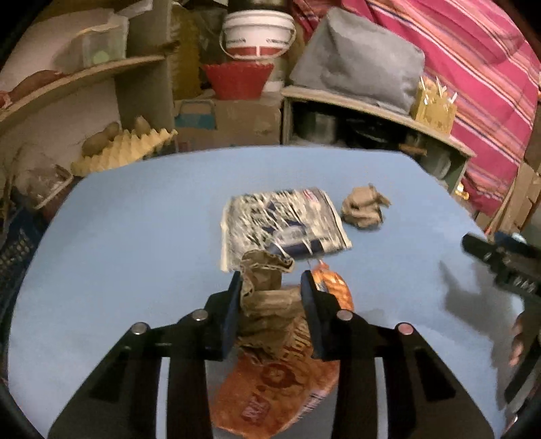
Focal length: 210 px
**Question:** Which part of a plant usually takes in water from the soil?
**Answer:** The roots

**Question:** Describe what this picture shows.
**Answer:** Black gripper fingers are around a crumpled brownish item above a light blue table with flat packet-like items on it, with cluttered shelves and a red striped cloth behind.

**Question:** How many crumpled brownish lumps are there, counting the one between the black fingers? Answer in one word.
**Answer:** Two

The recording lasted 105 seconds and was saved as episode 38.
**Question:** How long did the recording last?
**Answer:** The recording lasted 105 seconds.

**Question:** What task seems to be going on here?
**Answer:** A robot gripper seems to be picking up or moving a crumpled brownish item.

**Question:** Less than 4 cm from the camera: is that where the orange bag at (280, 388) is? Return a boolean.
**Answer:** false

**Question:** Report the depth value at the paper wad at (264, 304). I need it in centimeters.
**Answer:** 10.2

